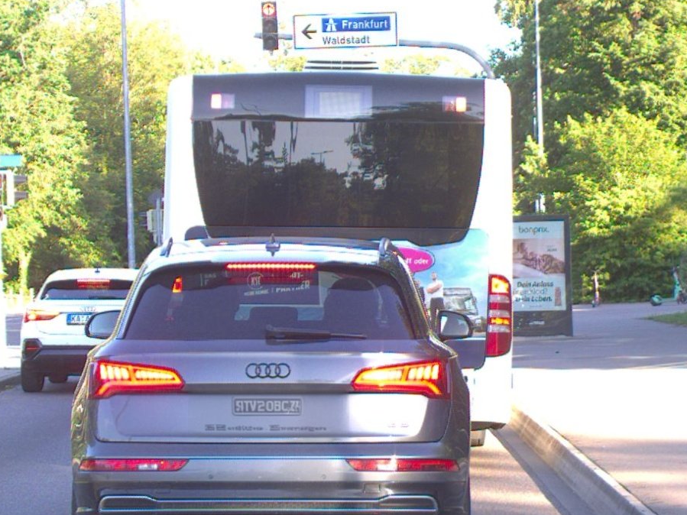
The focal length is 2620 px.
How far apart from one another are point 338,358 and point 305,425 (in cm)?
34

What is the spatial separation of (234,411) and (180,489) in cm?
43

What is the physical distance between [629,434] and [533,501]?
149 inches

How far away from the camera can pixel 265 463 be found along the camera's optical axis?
37.8ft

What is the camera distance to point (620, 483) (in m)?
16.5

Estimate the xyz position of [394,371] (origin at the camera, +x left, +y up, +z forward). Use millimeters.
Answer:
(-228, -505, 11668)

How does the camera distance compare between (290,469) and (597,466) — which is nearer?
(290,469)

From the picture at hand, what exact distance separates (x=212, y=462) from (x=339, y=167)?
7.33 meters

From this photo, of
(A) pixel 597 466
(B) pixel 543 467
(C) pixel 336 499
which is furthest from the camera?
(B) pixel 543 467

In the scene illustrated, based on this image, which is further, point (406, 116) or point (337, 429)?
point (406, 116)

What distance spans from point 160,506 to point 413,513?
1.12 metres

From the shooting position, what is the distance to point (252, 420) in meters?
11.7

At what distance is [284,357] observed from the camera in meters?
11.6

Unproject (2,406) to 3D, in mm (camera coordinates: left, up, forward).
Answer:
(3702, -1614, 28430)

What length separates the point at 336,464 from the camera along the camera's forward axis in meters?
11.6

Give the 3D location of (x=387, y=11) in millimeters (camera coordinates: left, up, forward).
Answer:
(-729, 4033, 43343)

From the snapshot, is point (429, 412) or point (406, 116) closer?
point (429, 412)

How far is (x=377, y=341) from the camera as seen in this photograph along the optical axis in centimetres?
1176

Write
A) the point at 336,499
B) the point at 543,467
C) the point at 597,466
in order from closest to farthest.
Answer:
the point at 336,499, the point at 597,466, the point at 543,467

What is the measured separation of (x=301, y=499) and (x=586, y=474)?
7.16 m

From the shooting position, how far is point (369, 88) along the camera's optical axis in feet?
61.4

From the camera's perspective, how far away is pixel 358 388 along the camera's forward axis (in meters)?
11.7

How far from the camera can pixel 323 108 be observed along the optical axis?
18.6 m
